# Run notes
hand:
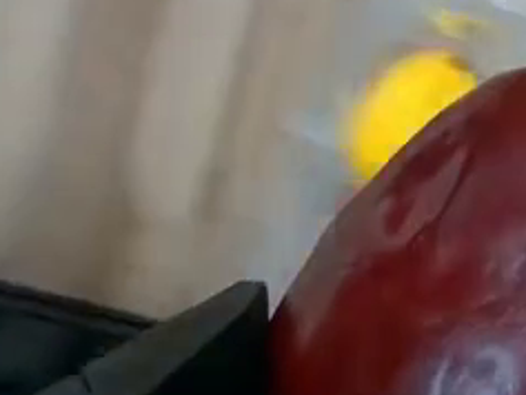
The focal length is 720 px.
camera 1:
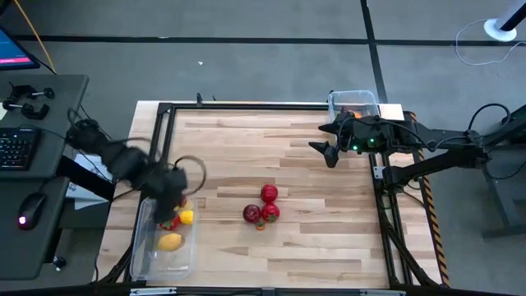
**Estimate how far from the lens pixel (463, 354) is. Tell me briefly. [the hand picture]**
Close to 7.1 cm.

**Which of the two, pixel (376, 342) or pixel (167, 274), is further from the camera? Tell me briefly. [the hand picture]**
My answer is pixel (167, 274).

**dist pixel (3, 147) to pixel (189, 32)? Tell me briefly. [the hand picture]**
Around 9.6 cm.

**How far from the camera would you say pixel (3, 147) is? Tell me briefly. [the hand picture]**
About 35.0 cm from the camera.

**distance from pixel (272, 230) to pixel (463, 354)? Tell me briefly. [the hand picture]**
Looks like 27.8 cm.

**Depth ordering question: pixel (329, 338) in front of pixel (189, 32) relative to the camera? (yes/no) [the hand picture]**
yes

